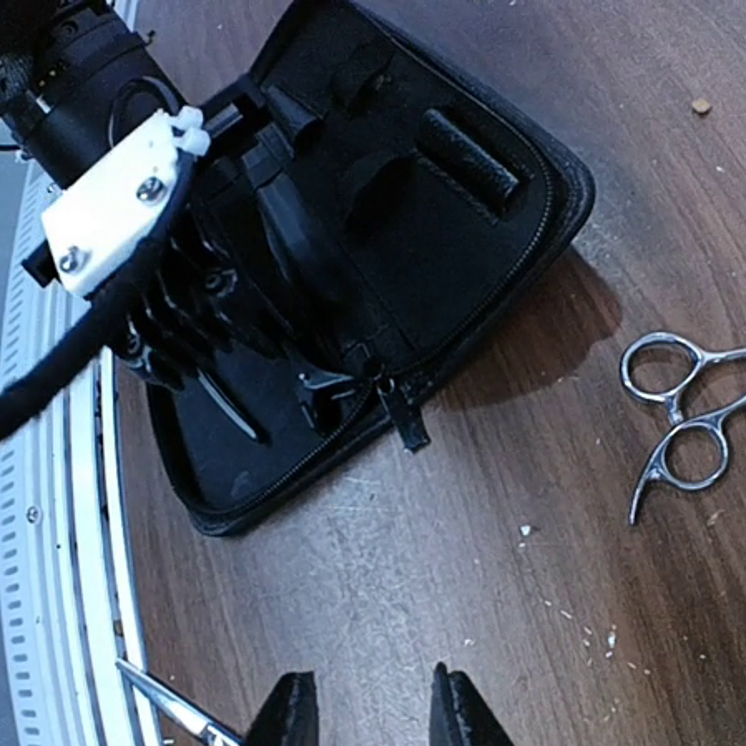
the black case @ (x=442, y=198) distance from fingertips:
18 cm.
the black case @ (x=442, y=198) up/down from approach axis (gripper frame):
7 cm up.
